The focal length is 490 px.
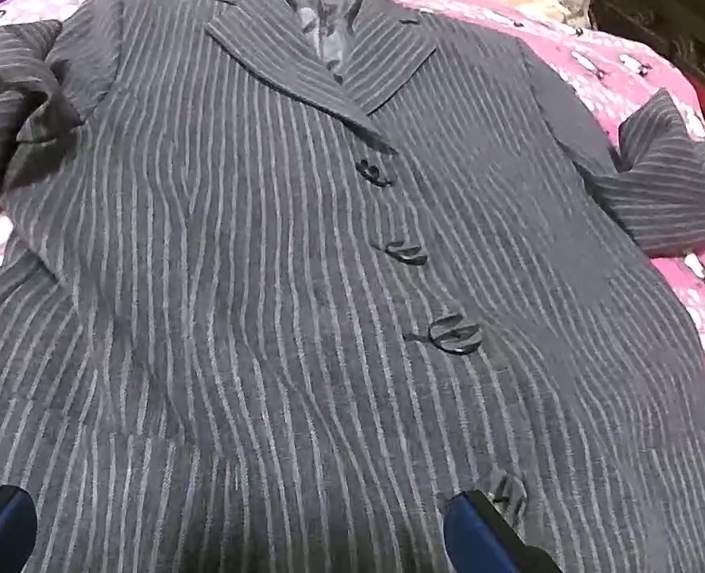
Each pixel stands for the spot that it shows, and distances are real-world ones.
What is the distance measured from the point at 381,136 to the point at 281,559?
25.9 centimetres

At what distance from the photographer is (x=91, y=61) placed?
0.295 m

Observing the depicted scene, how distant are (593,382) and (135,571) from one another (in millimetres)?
227

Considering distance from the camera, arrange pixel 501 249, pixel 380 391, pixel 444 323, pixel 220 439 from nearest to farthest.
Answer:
pixel 220 439 < pixel 380 391 < pixel 444 323 < pixel 501 249

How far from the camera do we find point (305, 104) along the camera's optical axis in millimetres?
329

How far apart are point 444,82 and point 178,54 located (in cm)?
21.1

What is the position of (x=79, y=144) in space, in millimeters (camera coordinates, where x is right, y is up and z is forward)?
(-156, 91, 253)

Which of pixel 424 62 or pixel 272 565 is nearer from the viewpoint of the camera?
pixel 272 565

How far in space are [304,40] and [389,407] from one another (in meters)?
0.301

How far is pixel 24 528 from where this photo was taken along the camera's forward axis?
78 millimetres

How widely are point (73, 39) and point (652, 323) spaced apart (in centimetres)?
45.2

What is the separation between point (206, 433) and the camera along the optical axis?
16.3cm

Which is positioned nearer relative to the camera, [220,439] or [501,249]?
[220,439]

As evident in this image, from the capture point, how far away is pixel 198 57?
340 mm

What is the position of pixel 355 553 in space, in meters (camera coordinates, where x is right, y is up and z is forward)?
(0.004, -0.083, 0.139)

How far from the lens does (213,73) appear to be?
336mm

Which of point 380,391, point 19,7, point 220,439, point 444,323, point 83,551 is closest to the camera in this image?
point 83,551

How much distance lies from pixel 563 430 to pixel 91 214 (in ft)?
0.821

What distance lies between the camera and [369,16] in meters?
0.390

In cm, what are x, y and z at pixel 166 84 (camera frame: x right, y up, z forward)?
(-12.3, 14.9, 31.4)

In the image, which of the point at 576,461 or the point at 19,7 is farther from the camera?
the point at 19,7

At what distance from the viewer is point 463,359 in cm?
21.4

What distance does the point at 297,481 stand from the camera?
0.515 ft
